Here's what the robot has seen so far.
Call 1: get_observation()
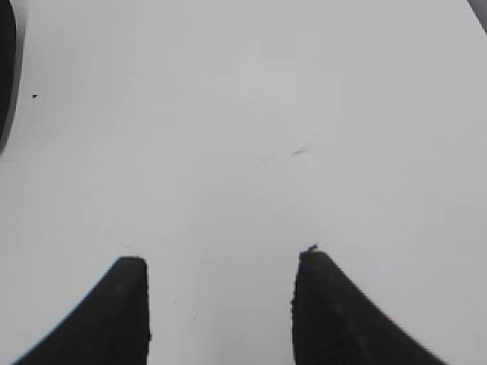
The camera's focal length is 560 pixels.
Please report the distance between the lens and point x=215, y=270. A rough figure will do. ~342 mm
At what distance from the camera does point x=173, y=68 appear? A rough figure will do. ~426 mm
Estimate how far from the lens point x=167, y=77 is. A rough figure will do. ~422 mm
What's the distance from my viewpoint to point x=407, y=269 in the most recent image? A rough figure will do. ~338 mm
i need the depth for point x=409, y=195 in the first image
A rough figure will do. ~363 mm
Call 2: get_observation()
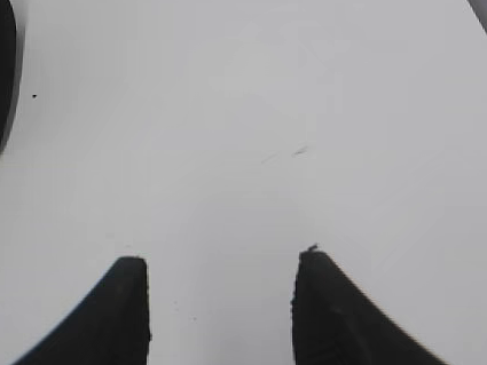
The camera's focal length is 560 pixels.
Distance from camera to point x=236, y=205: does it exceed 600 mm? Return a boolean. False
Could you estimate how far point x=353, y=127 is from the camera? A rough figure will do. ~392 mm
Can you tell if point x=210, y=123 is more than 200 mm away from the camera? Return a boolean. True
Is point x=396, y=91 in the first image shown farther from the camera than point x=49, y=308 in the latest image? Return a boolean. True
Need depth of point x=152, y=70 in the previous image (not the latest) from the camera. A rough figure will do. ~426 mm
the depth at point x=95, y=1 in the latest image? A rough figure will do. ~467 mm
